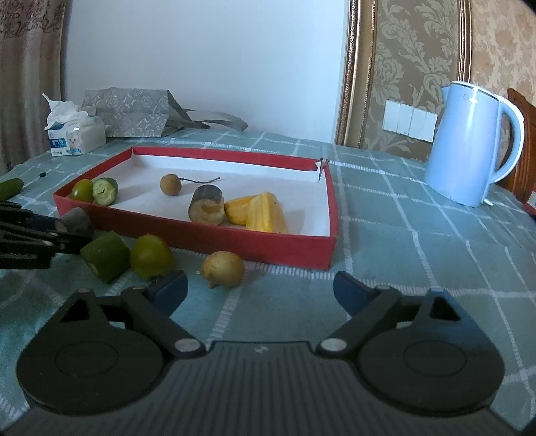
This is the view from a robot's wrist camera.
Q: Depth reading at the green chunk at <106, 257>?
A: approx. 16.2 cm
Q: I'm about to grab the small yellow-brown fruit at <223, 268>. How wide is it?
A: approx. 3.2 cm
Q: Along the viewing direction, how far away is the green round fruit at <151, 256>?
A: approx. 17.0 cm
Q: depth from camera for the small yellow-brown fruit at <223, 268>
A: approx. 17.2 cm
